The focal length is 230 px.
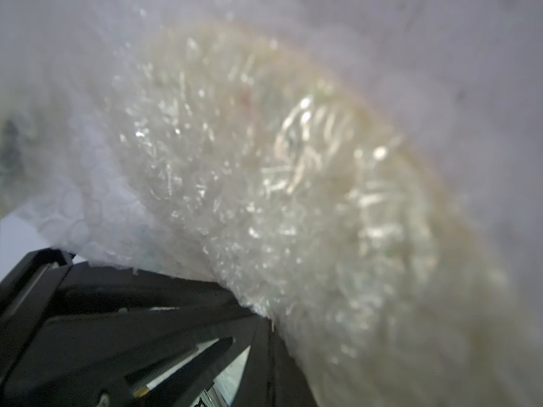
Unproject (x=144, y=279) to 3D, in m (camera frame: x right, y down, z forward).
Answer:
(-0.050, 0.028, 0.089)

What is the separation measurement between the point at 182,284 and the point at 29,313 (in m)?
0.04

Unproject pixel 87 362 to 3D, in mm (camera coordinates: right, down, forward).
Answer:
(-52, 42, 65)

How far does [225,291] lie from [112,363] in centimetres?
4.0

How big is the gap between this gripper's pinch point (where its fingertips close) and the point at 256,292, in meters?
0.02

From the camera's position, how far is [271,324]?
0.288 ft

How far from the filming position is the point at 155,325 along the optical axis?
0.250 ft

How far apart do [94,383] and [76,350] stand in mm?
12

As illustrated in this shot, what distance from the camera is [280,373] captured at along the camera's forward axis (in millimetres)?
66

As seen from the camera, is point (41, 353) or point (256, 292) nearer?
point (41, 353)

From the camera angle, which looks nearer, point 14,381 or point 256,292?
point 14,381

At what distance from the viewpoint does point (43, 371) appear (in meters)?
0.06

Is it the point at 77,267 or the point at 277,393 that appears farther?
the point at 77,267

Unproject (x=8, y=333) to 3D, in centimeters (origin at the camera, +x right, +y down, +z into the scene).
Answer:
(-7.1, 3.3, 6.1)

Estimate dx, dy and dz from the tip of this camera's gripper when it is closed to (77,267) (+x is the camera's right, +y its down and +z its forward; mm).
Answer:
(-77, -26, -6)

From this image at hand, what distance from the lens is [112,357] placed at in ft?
0.22

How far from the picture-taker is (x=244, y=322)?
0.09 m

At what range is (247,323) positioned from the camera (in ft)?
0.30

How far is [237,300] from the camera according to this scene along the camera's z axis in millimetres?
95

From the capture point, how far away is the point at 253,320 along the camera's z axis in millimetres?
93

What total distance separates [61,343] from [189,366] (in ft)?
0.17

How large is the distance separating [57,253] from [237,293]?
7.5 centimetres
